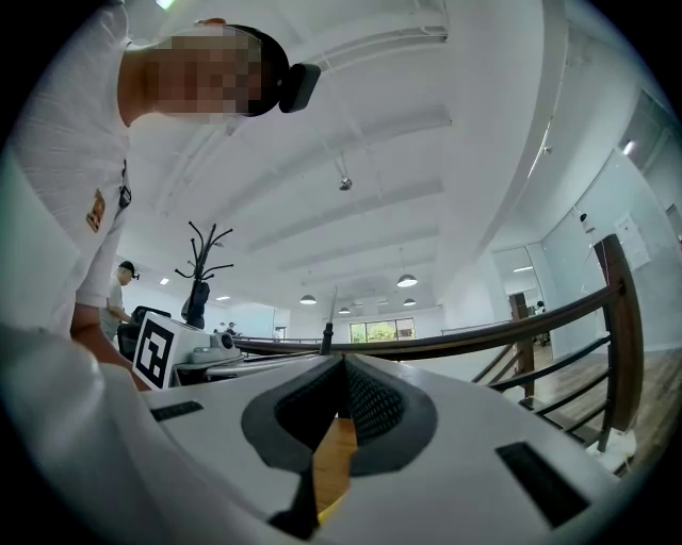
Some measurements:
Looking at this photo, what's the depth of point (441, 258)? 4.92 meters
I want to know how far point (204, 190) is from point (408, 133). 4.20 meters
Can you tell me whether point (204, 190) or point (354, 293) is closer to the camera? point (204, 190)
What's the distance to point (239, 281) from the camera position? 5.76 meters
